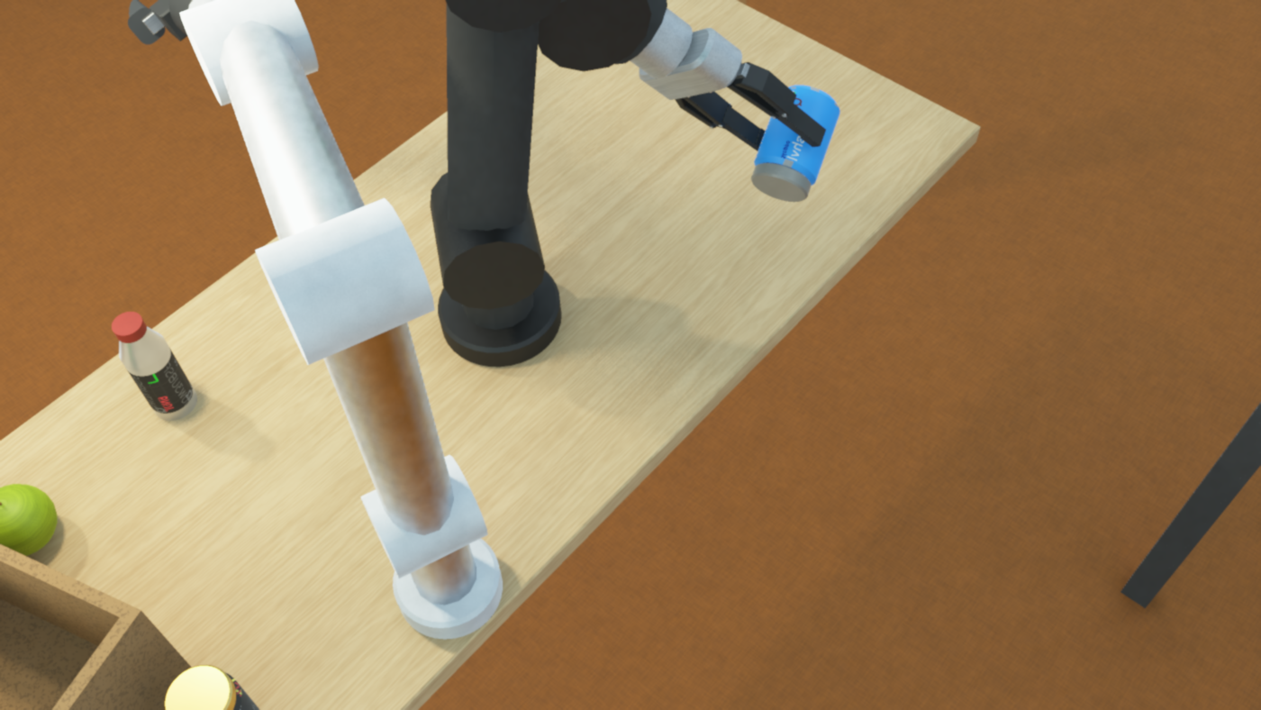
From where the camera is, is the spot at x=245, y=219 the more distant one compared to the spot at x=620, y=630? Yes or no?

Yes

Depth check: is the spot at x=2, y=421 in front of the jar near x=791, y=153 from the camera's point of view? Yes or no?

No

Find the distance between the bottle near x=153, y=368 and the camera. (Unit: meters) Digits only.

1.21

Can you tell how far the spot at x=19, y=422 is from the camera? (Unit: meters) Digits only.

2.39

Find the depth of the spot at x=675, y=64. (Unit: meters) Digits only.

1.11

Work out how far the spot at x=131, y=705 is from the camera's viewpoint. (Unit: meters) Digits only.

1.01

